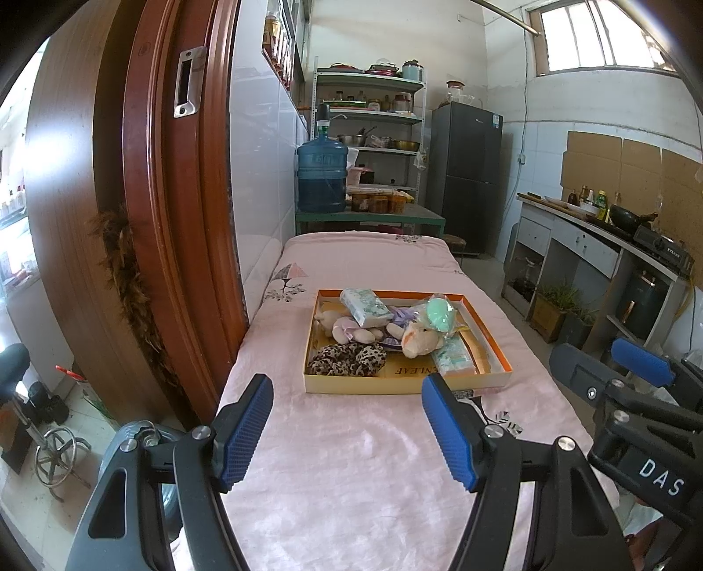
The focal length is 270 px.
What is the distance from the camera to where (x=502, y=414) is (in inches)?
12.09

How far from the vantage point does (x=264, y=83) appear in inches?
17.81

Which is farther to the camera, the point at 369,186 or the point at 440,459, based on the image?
the point at 369,186

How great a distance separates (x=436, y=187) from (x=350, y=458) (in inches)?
98.19

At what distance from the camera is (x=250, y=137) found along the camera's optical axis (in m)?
0.429

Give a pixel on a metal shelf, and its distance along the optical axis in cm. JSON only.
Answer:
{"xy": [369, 132], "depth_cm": 213.9}

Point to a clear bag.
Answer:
(439, 316)

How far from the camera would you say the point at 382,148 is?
6.846 ft

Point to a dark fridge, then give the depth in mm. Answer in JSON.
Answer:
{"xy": [470, 176], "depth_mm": 2072}

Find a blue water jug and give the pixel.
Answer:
[322, 176]

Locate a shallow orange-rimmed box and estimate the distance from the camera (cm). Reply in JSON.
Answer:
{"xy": [404, 382], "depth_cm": 33.2}

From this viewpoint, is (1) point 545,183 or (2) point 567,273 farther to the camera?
(1) point 545,183

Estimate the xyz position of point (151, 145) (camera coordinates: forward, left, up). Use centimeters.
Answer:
(22.6, 25.1, 20.5)

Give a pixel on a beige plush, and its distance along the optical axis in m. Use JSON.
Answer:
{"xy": [347, 330], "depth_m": 0.384}

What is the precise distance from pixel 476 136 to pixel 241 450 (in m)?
2.634

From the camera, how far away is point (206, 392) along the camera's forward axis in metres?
0.445

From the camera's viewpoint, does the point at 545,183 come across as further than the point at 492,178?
No

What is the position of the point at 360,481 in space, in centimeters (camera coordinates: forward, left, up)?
(23.4, -1.2, -17.9)

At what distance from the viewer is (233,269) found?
1.338 feet

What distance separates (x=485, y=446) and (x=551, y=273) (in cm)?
171.5

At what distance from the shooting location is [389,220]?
1360mm

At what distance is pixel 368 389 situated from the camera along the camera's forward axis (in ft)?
1.106

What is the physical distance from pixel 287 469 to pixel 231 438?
21.8cm
